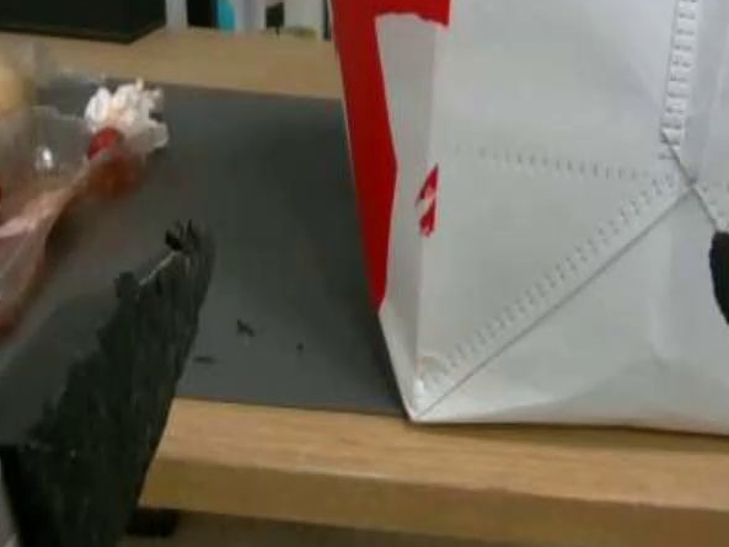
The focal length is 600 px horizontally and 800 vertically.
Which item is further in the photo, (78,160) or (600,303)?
(78,160)

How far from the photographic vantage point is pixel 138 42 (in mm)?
769

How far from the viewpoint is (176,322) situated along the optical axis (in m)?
0.114

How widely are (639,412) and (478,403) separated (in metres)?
0.074

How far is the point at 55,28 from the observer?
77.4 centimetres

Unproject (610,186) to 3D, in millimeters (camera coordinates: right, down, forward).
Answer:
(99, -26, 232)

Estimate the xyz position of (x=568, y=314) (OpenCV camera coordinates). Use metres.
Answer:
(0.087, 0.013, 0.248)

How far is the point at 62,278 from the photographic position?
36.4 centimetres

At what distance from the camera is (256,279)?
0.375 m

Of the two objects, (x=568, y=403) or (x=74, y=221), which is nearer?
(x=568, y=403)

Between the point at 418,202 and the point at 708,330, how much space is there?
13.4cm

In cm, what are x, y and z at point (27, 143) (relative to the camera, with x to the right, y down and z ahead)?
(-23.8, -7.0, 44.3)

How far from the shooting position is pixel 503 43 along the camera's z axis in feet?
0.735

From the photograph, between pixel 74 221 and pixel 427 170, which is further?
pixel 74 221

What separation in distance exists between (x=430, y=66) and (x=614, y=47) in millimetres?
70

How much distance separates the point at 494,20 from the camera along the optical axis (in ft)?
0.730

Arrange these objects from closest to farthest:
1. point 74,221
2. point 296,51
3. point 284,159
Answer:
point 74,221 < point 284,159 < point 296,51

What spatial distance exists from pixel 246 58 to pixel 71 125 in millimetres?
322

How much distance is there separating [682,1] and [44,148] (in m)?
0.430

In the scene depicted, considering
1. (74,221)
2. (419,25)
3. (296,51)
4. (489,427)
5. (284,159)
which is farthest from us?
(296,51)

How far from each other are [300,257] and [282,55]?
1.387 feet

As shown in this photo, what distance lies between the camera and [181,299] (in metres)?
0.117

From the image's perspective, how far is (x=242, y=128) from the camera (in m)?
0.559
